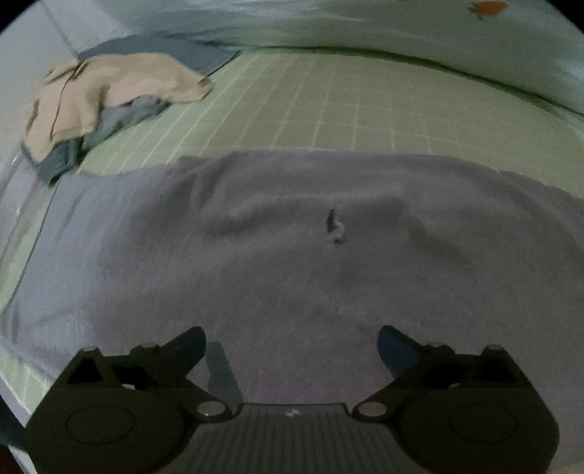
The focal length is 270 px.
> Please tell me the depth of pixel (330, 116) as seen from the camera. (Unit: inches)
Along the camera's viewing axis, pixel (330, 116) is 10.1 inches out.
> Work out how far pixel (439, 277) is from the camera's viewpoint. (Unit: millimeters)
Relative to the camera, pixel (439, 277) sits at a depth of 154 millimeters.
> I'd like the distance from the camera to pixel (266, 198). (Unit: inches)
Seen from the camera, pixel (266, 198) lies at a depth of 8.0 inches.
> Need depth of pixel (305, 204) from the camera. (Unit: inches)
The range from the camera to pixel (305, 204) is 7.5 inches.
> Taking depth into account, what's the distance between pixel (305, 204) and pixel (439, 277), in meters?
The 3D distance between pixel (305, 204) and pixel (439, 277) comes to 0.104 meters.
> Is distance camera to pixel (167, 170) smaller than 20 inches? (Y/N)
Y.
